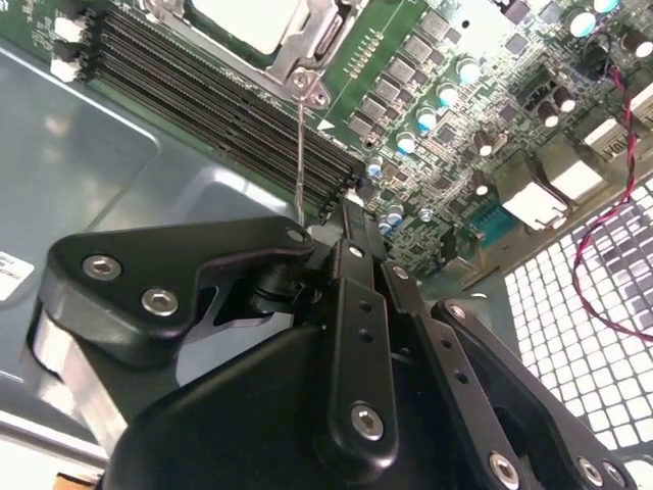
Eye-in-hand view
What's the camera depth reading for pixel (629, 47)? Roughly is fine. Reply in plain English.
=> Somewhere near 152 mm.
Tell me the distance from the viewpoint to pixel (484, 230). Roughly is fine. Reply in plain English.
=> I'd say 219 mm.
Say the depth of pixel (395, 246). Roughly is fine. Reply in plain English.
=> 247 mm.
